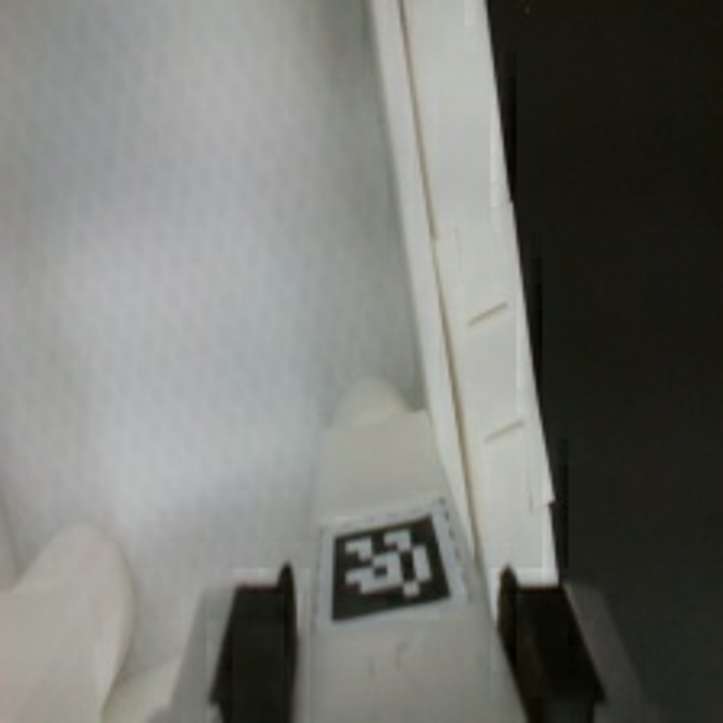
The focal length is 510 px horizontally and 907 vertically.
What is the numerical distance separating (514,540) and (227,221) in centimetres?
10.4

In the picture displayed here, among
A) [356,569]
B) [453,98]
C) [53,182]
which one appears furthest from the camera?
[53,182]

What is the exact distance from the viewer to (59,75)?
0.15 metres

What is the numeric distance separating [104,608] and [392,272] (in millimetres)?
107

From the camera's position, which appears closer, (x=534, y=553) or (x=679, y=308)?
(x=534, y=553)

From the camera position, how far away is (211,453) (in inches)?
6.72

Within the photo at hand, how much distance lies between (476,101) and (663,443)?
3.97 inches

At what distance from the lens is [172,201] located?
0.16 metres

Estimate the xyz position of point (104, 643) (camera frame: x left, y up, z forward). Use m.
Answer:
(0.078, -0.049, 0.153)

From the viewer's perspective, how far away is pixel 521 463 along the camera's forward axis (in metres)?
0.15

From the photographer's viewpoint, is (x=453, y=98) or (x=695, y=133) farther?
(x=695, y=133)

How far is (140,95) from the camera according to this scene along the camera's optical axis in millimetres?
157

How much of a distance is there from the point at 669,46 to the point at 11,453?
226 mm

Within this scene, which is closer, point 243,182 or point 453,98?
point 453,98

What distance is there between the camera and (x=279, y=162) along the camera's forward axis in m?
0.16

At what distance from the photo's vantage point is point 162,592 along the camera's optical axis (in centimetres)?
17.6

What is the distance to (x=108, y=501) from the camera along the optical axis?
0.17 meters

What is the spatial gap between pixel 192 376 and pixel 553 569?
11.8 centimetres

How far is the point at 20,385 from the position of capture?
6.54 inches

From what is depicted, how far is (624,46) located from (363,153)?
8.4cm

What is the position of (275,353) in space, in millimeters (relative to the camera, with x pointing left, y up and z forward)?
(30, 0, 168)

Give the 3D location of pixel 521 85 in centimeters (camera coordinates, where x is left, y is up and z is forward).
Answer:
(-4.9, 4.8, 16.1)

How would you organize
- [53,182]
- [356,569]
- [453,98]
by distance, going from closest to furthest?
[356,569] < [453,98] < [53,182]
